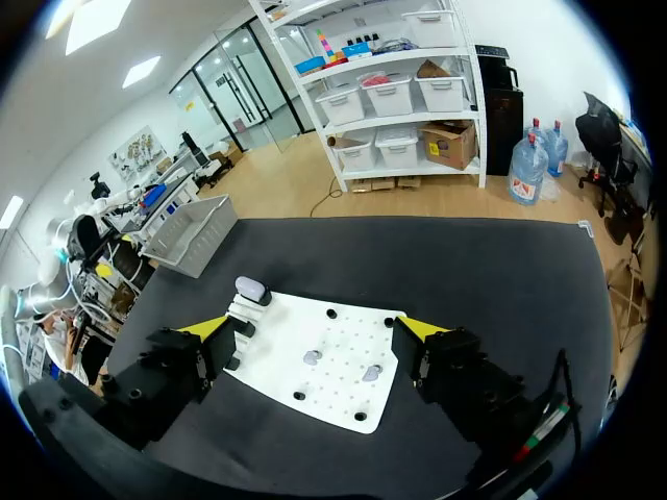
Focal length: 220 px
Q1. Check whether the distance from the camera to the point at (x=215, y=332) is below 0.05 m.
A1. no

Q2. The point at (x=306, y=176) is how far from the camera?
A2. Somewhere near 2.26 m.

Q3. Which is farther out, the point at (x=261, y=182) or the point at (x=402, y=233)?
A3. The farther one is the point at (x=261, y=182).

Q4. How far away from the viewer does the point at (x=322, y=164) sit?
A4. About 2.34 m from the camera.

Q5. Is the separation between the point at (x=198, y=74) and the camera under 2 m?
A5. no

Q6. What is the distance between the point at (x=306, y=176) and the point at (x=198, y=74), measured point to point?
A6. Just about 3.38 m.

